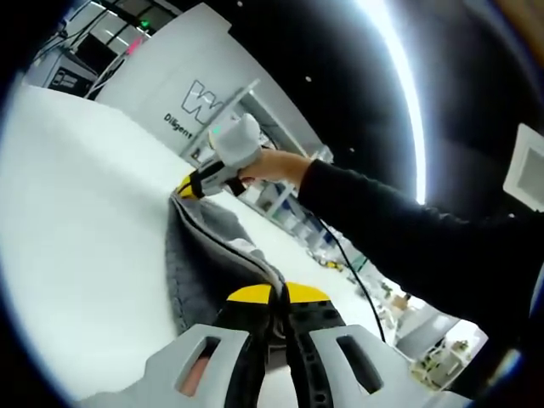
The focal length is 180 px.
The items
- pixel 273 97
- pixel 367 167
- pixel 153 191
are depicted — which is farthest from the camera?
pixel 367 167

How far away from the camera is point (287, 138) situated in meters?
2.584

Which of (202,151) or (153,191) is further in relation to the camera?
(202,151)

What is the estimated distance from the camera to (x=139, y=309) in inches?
3.13

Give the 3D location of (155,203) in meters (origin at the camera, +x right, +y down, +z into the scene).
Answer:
(-0.188, 0.000, 0.240)

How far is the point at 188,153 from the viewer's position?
1.902 meters

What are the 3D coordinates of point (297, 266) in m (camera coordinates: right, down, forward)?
(0.078, 0.218, 0.596)

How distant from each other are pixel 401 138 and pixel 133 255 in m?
3.220

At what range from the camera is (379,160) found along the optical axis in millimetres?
3099

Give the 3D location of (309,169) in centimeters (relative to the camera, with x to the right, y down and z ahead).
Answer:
(5.7, -5.6, 28.9)

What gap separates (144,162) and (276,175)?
1.070 ft

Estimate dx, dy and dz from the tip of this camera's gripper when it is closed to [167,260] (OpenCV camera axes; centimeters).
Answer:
(-10.8, 0.8, 3.0)

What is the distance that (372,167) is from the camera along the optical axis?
344.9 centimetres

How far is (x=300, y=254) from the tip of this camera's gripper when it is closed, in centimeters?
85.2

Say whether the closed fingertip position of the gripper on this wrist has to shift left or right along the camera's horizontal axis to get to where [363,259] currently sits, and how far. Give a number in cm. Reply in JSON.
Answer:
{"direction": "right", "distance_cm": 112.3}

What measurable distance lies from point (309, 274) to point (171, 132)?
100.64 inches

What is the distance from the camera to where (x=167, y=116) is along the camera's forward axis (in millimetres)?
1999

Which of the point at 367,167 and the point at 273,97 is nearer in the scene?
the point at 273,97

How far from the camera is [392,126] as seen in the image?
86.44 inches

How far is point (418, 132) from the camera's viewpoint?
152.2 centimetres

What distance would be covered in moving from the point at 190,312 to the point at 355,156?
13.265ft

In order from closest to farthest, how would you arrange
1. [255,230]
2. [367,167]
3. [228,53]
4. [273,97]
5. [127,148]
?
1. [127,148]
2. [255,230]
3. [228,53]
4. [273,97]
5. [367,167]

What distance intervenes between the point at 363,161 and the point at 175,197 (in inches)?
155.65

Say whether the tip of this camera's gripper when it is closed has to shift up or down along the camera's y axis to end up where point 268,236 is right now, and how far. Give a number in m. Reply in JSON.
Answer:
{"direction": "down", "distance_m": 0.090}

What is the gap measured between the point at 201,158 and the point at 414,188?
3952 mm

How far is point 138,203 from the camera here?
19.6 cm
